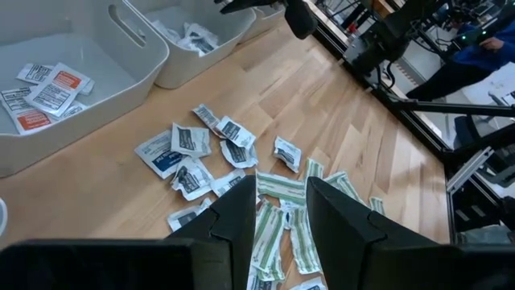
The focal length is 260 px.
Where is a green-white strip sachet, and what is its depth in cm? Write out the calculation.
Pixel: (270, 221)
Endpoints: (259, 269), (274, 206)
Span in the image = sqrt((274 - 259)**2 + (269 - 206)**2) = 65 px
True span ~ 8.0 cm
Distance from the camera = focal length * true span / span in the image = 260 * 8.0 / 65 = 32.0 cm
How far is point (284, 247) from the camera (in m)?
0.33
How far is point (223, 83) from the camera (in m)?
0.42
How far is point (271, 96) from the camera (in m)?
0.47
